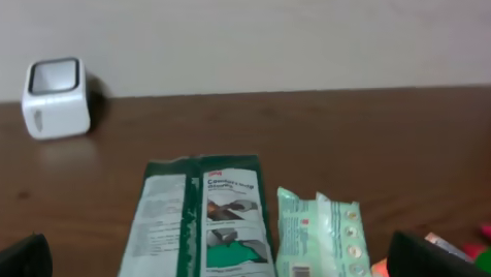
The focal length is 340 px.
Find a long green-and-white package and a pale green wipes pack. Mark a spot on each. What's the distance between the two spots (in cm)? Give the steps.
Long green-and-white package: pixel (198, 240), depth ≈ 29.7 cm
Pale green wipes pack: pixel (321, 256), depth ≈ 27.7 cm
Difference in the image plane ≈ 10.3 cm
Depth difference = 29.7 - 27.7 = 2.0 cm
Straight-line distance = √(difference in the image plane² + depth difference²) = √(10.3² + 2.0²) = 10.5 cm
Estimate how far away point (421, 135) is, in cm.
47.3
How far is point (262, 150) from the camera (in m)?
0.452
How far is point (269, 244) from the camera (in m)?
0.294
